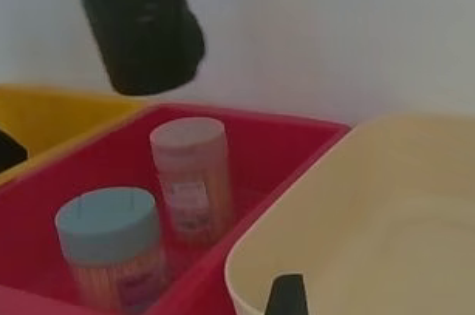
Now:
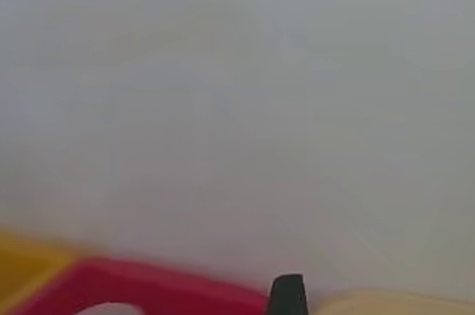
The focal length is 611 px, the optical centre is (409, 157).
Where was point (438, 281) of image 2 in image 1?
[469, 108]
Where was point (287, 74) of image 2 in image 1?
out of view
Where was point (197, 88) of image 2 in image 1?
out of view
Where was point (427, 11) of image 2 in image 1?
out of view
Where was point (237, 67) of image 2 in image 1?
out of view
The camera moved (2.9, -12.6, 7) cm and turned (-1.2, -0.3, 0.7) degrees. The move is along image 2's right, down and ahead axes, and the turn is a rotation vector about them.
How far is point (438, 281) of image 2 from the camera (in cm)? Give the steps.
Match in image 1: (469, 108)
Lens distortion: small
Without the rotation = (469, 108) rotated by (1.2, 0.3, -0.7) degrees = (472, 94)
Parallax in y = 94 - 281 = -187 px
Pixels from centre = 94 - 157 = -63 px
Depth = (focal length * move down - pixels from centre * move ahead) / parallax = (611 * (-12.6) - (-63) * 7) / (-187) = (-7698.6 - (-441)) / (-187) = -7257.6 / (-187) = 38.8 cm
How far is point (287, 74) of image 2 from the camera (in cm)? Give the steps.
Match in image 1: out of view, so can't triangulate
Depth ≈ 35.3 cm
